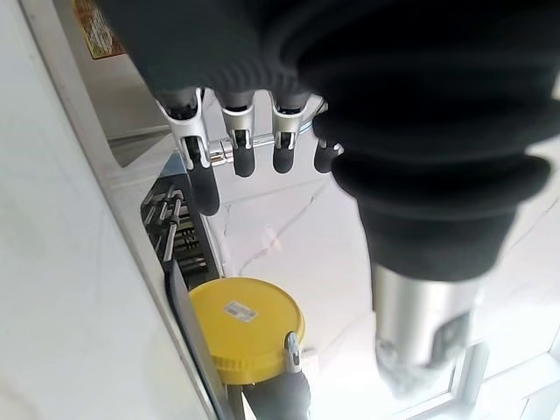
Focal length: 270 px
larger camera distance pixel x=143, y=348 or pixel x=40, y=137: pixel x=143, y=348
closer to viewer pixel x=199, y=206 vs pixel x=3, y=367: pixel x=3, y=367
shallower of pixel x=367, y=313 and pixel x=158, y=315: pixel x=158, y=315
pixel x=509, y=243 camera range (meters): 0.921
